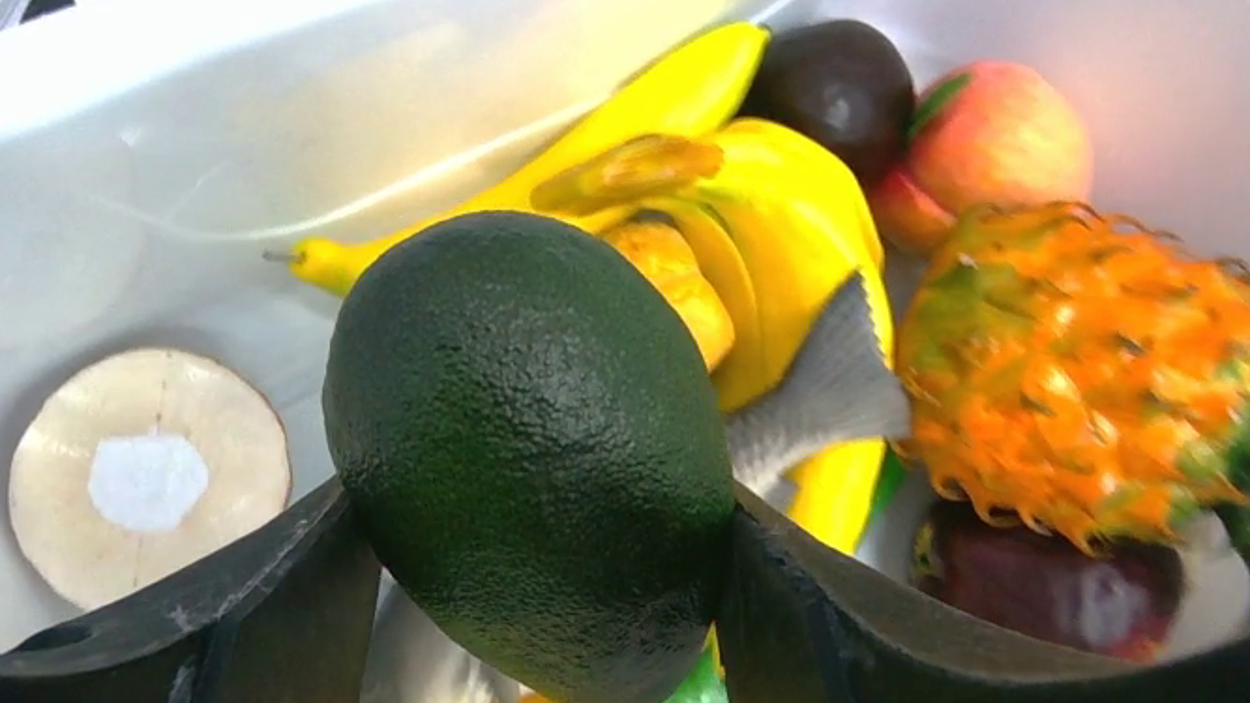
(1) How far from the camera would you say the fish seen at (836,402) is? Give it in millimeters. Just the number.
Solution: 242
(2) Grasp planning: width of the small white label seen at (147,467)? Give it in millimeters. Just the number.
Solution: 32
